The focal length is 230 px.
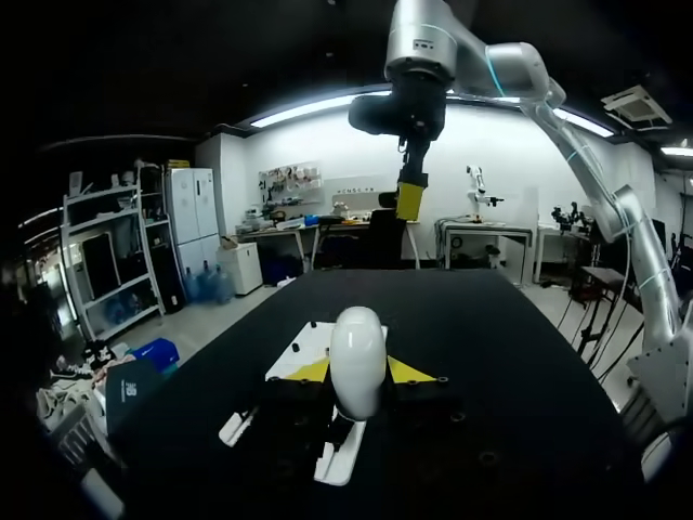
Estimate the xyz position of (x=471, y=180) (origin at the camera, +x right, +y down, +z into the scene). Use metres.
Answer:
(1.434, -1.218, 2.594)

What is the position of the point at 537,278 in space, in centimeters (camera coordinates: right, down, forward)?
(230.8, 8.0, 237.3)

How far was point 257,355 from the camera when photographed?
1.142ft

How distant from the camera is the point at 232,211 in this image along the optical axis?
3187 millimetres

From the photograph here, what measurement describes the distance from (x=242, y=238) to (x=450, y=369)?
3.559m

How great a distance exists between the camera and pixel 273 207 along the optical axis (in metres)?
3.405

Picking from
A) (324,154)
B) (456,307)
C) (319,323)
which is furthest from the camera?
(324,154)

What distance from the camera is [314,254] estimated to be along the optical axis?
291.3 centimetres

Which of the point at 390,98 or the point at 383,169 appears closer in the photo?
the point at 390,98

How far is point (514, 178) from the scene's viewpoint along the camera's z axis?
2.463 metres

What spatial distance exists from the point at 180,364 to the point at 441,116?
2.100 metres

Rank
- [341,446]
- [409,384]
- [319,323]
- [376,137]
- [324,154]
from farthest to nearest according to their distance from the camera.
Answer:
[324,154] → [376,137] → [319,323] → [341,446] → [409,384]

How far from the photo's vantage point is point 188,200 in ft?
7.938

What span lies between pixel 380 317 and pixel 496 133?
333.7 centimetres

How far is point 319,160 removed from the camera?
307.4 centimetres

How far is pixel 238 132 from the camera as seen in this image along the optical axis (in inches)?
119.02

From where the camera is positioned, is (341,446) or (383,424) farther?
(383,424)

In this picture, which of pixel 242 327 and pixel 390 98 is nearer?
pixel 390 98

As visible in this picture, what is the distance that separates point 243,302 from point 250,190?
2125mm

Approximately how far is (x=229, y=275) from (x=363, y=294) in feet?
8.223

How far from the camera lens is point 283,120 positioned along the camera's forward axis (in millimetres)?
3010

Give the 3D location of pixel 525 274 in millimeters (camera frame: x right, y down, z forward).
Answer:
(1927, 21, 2207)

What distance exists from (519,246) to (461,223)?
3.351 feet
